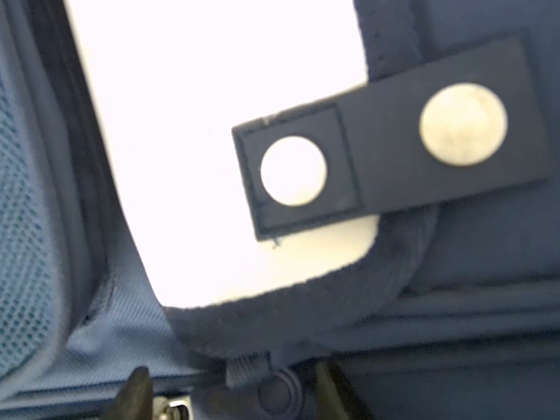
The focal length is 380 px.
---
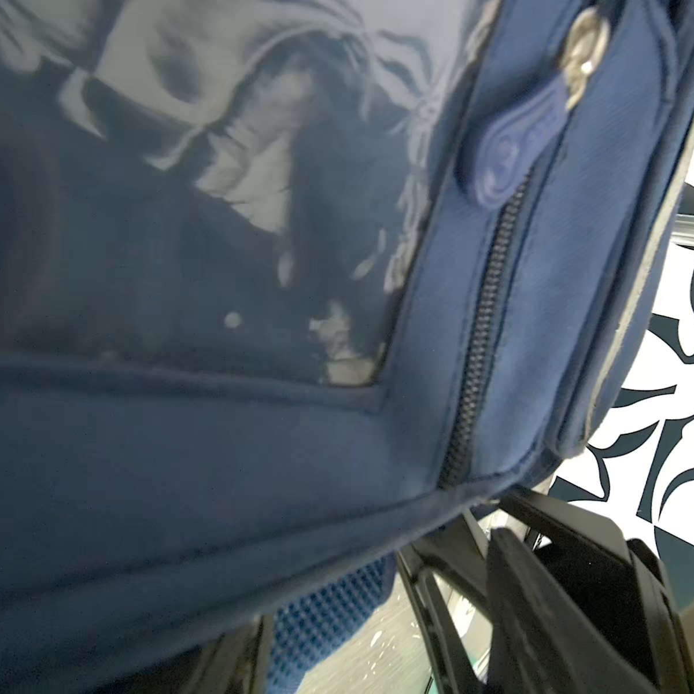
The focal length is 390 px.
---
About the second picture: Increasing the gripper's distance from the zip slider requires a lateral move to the left.
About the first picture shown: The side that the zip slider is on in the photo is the left.
